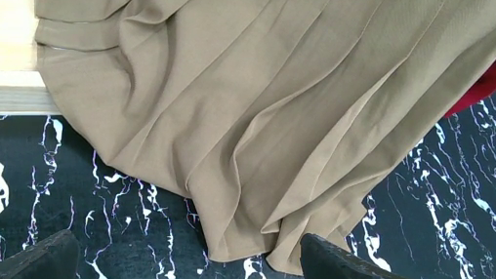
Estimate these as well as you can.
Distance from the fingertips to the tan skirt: 27 centimeters.
